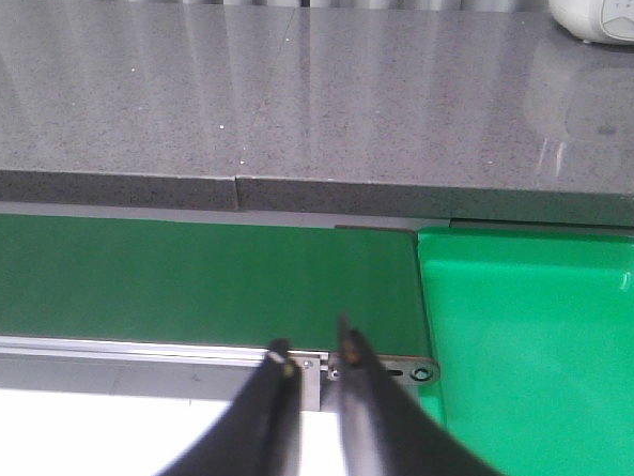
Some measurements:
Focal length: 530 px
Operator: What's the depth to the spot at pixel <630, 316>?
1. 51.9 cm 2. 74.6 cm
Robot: 1. 51.9 cm
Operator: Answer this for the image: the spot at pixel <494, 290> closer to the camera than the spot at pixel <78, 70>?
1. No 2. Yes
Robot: 2. Yes
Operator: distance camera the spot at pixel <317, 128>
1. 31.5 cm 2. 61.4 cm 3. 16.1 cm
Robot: 2. 61.4 cm
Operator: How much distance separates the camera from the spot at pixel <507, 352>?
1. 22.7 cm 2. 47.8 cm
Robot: 2. 47.8 cm
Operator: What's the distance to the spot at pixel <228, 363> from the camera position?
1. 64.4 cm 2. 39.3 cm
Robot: 2. 39.3 cm
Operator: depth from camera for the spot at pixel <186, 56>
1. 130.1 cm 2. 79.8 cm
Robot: 2. 79.8 cm
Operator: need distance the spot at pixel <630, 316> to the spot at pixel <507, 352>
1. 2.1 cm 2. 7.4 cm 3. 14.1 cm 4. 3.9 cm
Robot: 3. 14.1 cm
